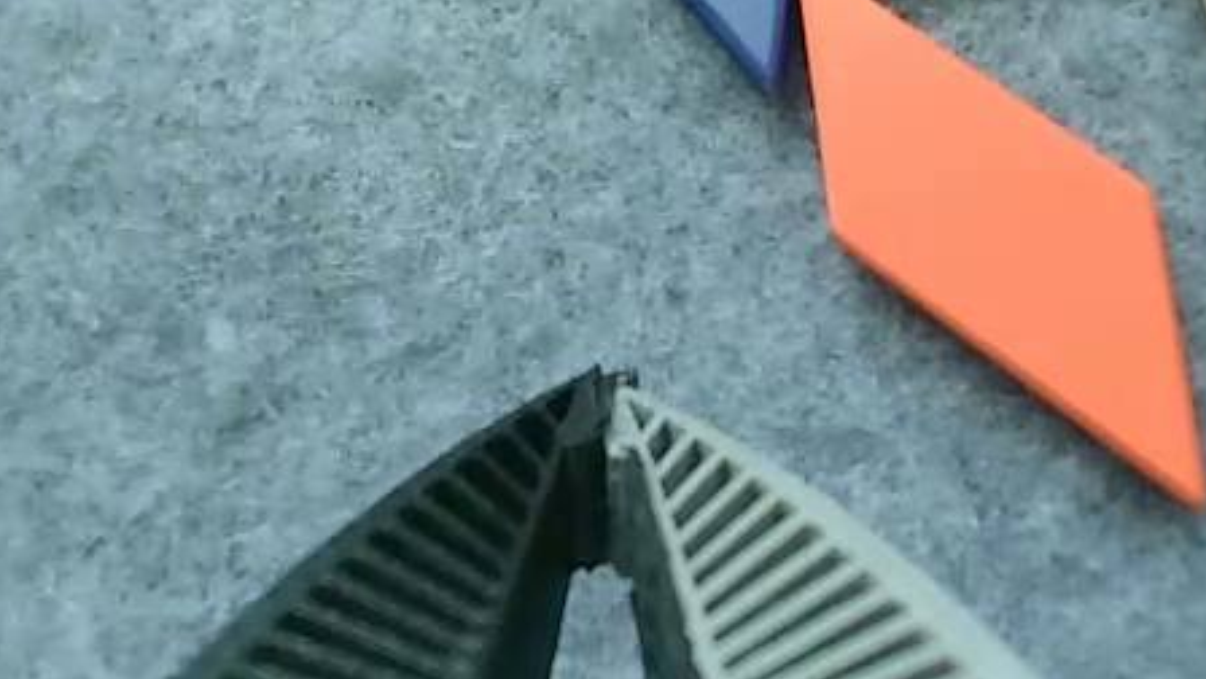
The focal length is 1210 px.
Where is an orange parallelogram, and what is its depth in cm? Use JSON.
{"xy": [959, 192], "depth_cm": 13.6}
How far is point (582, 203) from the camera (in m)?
0.155
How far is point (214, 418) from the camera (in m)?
0.161
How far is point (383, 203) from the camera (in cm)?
16.1
